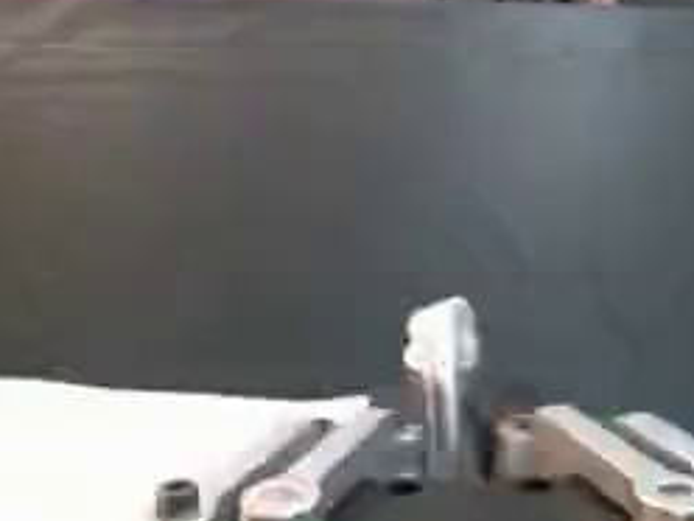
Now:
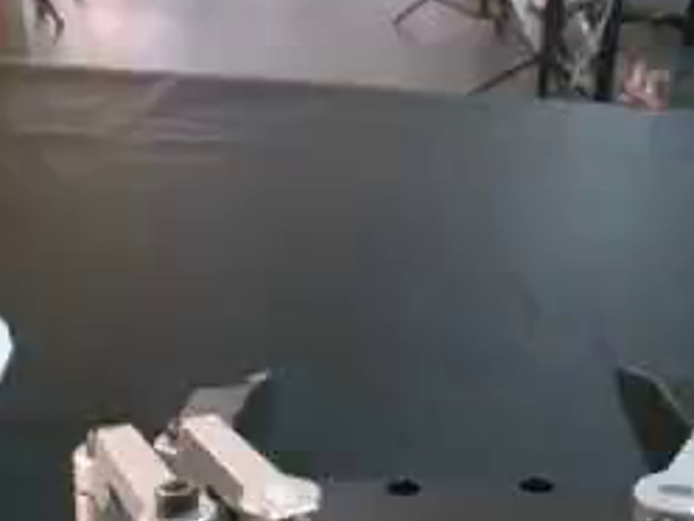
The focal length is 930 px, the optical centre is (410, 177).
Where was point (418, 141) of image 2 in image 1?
[363, 56]
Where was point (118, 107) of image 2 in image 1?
[4, 32]
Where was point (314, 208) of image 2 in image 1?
[239, 143]
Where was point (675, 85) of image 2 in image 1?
out of view
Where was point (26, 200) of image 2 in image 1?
out of view
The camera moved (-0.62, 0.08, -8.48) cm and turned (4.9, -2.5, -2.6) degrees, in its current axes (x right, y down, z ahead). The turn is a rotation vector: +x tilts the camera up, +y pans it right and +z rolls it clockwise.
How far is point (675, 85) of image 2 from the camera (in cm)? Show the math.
Same point in image 1: out of view, so can't triangulate
Depth by eye ≈ 302.5 cm
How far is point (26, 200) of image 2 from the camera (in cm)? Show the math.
Same point in image 1: out of view, so can't triangulate
Depth by eye ≈ 47.4 cm
